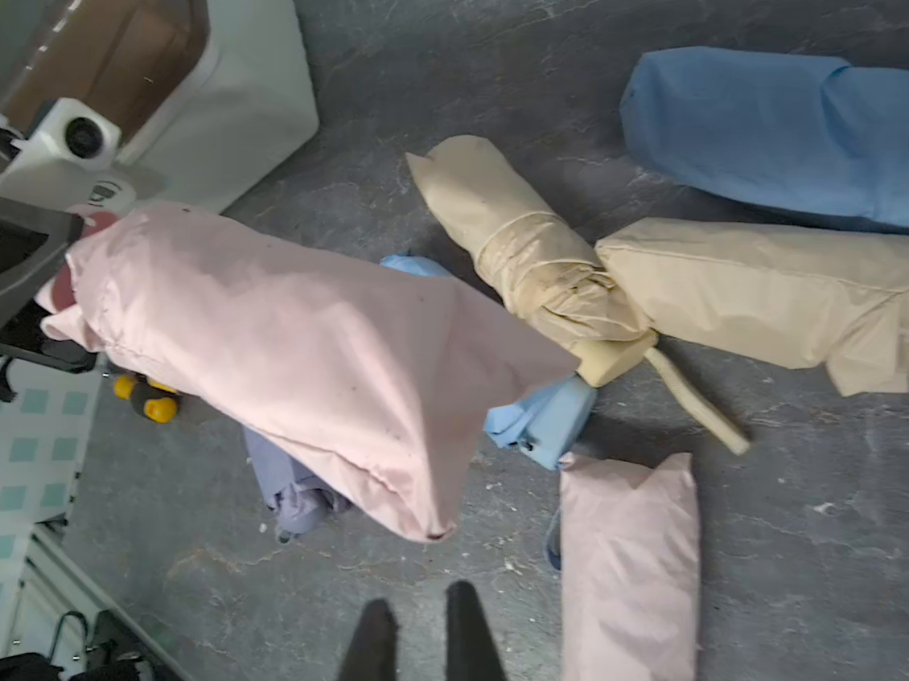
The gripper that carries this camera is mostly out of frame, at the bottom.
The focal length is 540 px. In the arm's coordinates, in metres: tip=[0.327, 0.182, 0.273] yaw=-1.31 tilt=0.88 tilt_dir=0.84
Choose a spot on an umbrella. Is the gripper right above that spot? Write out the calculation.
Umbrella: at (548, 276)
Going straight down, the gripper lands at: (651, 535)
Offset right in the image: about -0.042 m
Offset up in the image: about 0.133 m
Image right, in the arm's axes = (cos(yaw), sin(yaw)) = (cos(-1.31), sin(-1.31)) = (0.258, -0.966)
Image up, in the arm's axes = (-sin(yaw), cos(yaw)) = (0.966, 0.258)
Move = offset right * image right + offset up * image up = -0.042 * (0.258, -0.966) + 0.133 * (0.966, 0.258) = (0.118, 0.075) m
New position = tip + move = (0.327, 0.182) + (0.118, 0.075) = (0.445, 0.257) m
Distance to move = sqrt(0.118^2 + 0.075^2) = 0.140 m
Lined up (within 0.02 m)? 0.140 >= 0.02, so no
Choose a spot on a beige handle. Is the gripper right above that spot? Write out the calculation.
Beige handle: at (688, 397)
Going straight down, the gripper lands at: (651, 535)
Offset right in the image: about 0.020 m
Offset up in the image: about 0.068 m
Image right, in the arm's axes = (cos(yaw), sin(yaw)) = (cos(-1.31), sin(-1.31)) = (0.258, -0.966)
Image up, in the arm's axes = (-sin(yaw), cos(yaw)) = (0.966, 0.258)
Move = offset right * image right + offset up * image up = 0.020 * (0.258, -0.966) + 0.068 * (0.966, 0.258) = (0.071, -0.002) m
New position = tip + move = (0.327, 0.182) + (0.071, -0.002) = (0.398, 0.180) m
Distance to move = sqrt(0.071^2 + (-0.002)^2) = 0.071 m
Lined up (within 0.02 m)? 0.071 >= 0.02, so no
